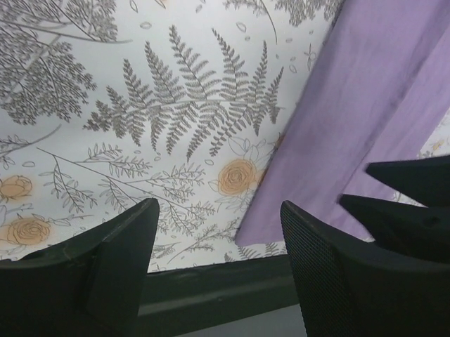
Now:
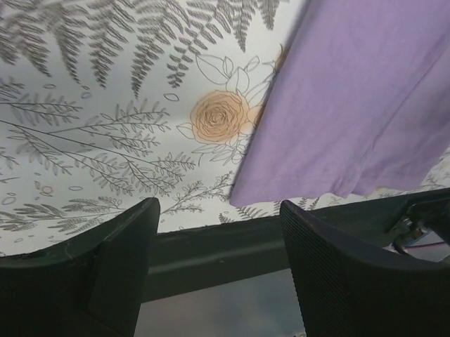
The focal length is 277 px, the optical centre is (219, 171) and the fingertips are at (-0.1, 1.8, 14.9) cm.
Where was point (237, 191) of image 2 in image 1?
[241, 233]
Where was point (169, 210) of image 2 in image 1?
[189, 248]
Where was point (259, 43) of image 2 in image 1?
[266, 131]
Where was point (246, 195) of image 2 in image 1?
[248, 237]
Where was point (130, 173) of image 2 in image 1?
[169, 216]
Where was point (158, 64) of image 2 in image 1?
[205, 141]
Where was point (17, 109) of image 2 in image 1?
[112, 166]
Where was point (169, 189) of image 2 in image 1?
[193, 230]
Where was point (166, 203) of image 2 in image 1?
[189, 242]
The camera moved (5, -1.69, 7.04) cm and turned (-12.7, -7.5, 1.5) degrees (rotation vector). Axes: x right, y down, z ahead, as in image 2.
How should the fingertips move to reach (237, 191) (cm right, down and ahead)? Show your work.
Same point in image 1: (241, 233)
Lens distortion: small
With the camera's turn undone = (241, 233) rotated by (12.7, 7.5, -1.5) degrees = (278, 170)
Parallax in x = 278 - 237 = 41 px
Pixels from centre = 278 - 219 = 59 px
Depth = (focal length * move right - pixels from centre * move ahead) / parallax = (277 * 5 - 59 * 7.04) / 41 = (1385 - 415.36) / 41 = 969.64 / 41 = 23.6 cm
Right of the camera = (x - centre x) * depth / focal length = (237 - 219) * 23.6 / 277 = 1.5 cm
Down from the camera = (y - centre y) * depth / focal length = (191 - 171) * 23.6 / 277 = 1.7 cm
Offset = (right, down, depth) - fingertips = (1.5, 1.7, 23.6) - (-0.1, 1.8, 14.9) = (1.6, -0.1, 8.7) cm
Would the fingertips close on that exact spot? no
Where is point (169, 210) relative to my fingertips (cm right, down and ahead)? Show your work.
Same point in image 1: (189, 248)
Lens distortion: small
With the camera's turn undone = (189, 248) rotated by (12.7, 7.5, -1.5) degrees = (227, 185)
Parallax in x = 227 - 169 = 58 px
Pixels from centre = 227 - 219 = 8 px
Depth = (focal length * move right - pixels from centre * move ahead) / parallax = (277 * 5 - 8 * 7.04) / 58 = (1385 - 56.32) / 58 = 1328.68 / 58 = 22.9 cm
Right of the camera = (x - centre x) * depth / focal length = (169 - 219) * 22.9 / 277 = -4.1 cm
Down from the camera = (y - centre y) * depth / focal length = (210 - 171) * 22.9 / 277 = 3.2 cm
Offset = (right, down, depth) - fingertips = (-4.1, 3.2, 22.9) - (-0.1, 1.8, 14.9) = (-4.0, 1.4, 8.0) cm
Would the fingertips close on that exact spot? no
